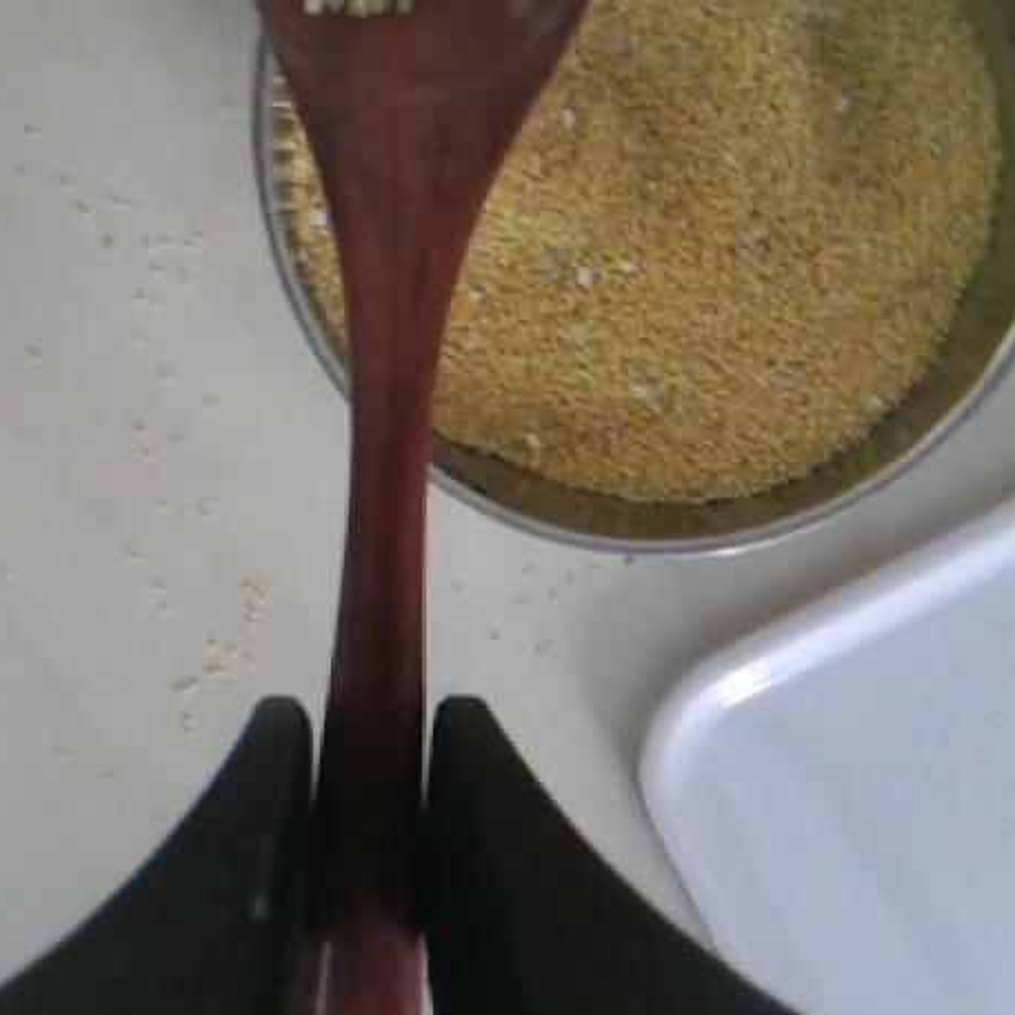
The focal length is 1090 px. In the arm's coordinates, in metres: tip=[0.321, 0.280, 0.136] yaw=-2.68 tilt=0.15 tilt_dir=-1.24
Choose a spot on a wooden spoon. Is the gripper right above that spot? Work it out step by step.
Wooden spoon: pixel (411, 105)
Going straight down, the gripper lands at: (369, 776)
Error right in the image ≈ 0.004 m
Error up in the image ≈ 0.071 m
Image right, in the arm's axes = (cos(yaw), sin(yaw)) = (cos(-2.68), sin(-2.68)) = (-0.895, -0.445)
Image up, in the arm's axes = (-sin(yaw), cos(yaw)) = (0.445, -0.895)
Move = error right × image right + error up × image up = 0.004 × (-0.895, -0.445) + 0.071 × (0.445, -0.895) = (0.028, -0.065) m
Target = tip + move = (0.321, 0.280) + (0.028, -0.065) = (0.349, 0.215) m
Length of the move = √(0.028² + (-0.065)²) = 0.071 m
Lined up (within 0.02 m)? 0.071 ≥ 0.02, so no
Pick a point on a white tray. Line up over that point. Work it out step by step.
White tray: pixel (865, 782)
Going straight down, the gripper lands at: (369, 776)
Error right in the image ≈ 0.130 m
Error up in the image ≈ -0.071 m
Image right, in the arm's axes = (cos(yaw), sin(yaw)) = (cos(-2.68), sin(-2.68)) = (-0.895, -0.445)
Image up, in the arm's axes = (-sin(yaw), cos(yaw)) = (0.445, -0.895)
Move = error right × image right + error up × image up = 0.130 × (-0.895, -0.445) + (-0.071) × (0.445, -0.895) = (-0.148, 0.006) m
Target = tip + move = (0.321, 0.280) + (-0.148, 0.006) = (0.173, 0.286) m
Length of the move = √((-0.148)² + 0.006²) = 0.148 m
Lined up already (within 0.02 m)? 0.148 ≥ 0.02, so no
